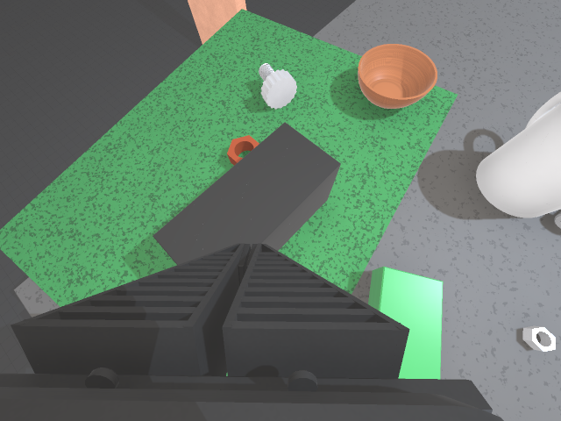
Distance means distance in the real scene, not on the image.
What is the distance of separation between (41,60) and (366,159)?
8.714 ft

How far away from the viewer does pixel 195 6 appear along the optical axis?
1.437 metres

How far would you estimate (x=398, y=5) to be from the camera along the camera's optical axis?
1.381ft

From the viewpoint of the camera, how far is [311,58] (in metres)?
0.380

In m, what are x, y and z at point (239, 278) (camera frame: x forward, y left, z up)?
(0.086, 0.015, -0.025)

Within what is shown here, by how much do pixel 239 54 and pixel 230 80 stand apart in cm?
5.7

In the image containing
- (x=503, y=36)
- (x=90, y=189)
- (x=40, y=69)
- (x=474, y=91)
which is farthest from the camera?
(x=40, y=69)

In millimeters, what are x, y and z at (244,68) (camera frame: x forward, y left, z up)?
(377, 58, 226)

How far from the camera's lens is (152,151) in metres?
0.326

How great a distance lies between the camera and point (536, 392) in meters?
0.217

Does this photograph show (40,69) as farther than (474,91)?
Yes

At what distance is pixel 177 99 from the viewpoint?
1.176 ft

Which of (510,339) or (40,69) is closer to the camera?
(510,339)

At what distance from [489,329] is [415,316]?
0.312ft

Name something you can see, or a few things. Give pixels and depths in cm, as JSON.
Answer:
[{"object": "block", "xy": [415, 313], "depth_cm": 21.2}, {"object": "box", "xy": [255, 199], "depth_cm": 20.3}, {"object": "nut", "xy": [240, 147], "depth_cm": 31.1}, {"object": "bolt", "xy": [277, 86], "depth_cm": 30.8}, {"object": "bowl", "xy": [395, 75], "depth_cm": 34.9}]

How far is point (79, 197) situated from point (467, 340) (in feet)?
1.552

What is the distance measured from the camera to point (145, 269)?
0.882 ft

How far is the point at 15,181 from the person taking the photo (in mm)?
1414
